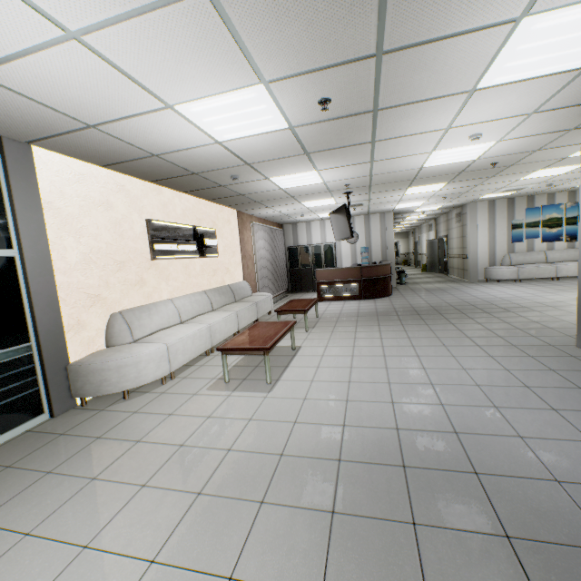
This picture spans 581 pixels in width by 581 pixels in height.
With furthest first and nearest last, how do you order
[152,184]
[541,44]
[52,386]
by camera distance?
[152,184]
[52,386]
[541,44]

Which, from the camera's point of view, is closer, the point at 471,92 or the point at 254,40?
the point at 254,40

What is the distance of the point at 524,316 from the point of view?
20.7ft

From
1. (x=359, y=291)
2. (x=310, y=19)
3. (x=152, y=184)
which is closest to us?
(x=310, y=19)

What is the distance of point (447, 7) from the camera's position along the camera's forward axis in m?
1.98

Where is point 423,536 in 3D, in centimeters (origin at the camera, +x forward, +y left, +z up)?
(171, -78, -145)

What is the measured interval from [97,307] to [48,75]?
2.88m

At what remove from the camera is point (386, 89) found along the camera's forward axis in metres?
2.93

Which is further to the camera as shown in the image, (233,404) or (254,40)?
(233,404)

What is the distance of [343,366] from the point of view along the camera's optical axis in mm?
4395

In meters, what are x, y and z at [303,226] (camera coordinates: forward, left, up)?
(13.73, -0.62, 3.02)

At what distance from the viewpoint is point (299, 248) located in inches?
526

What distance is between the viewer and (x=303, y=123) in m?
3.53

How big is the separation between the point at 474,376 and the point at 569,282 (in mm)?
9843

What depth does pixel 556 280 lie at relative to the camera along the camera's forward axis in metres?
10.8

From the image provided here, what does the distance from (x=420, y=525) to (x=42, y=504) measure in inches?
107

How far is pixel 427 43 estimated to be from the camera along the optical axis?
91.4 inches

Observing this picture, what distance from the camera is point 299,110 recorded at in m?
3.19

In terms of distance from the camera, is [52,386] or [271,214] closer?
[52,386]

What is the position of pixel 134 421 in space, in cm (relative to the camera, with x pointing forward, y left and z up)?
(331, 177, -149)

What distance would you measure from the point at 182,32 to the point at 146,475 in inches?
133

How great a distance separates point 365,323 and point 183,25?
6.08m

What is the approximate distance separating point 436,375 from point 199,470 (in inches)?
120
